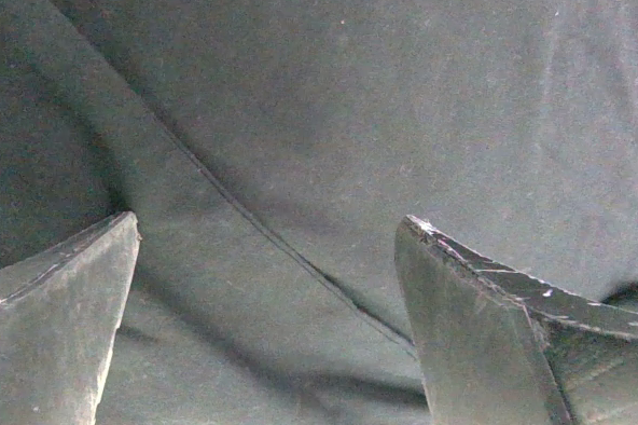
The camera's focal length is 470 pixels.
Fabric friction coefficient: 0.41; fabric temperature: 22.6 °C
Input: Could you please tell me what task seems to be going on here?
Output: The open gripper appears to be positioned over some dark fabric, possibly to grasp or handle it.
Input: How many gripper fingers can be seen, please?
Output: Two gripper fingers.
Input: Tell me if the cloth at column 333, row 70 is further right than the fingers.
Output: Yes.
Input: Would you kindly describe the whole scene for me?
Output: Dark grey fabric fills most of the view, with soft wrinkles and a long diagonal seam or fold running across it. Two dark, worn gripper fingers reach in from the lower left and lower right, with an open gap between them.
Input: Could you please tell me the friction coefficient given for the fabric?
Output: The fabric's friction coefficient is given as 0.41.
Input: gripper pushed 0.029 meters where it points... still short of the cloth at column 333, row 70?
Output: Yes.
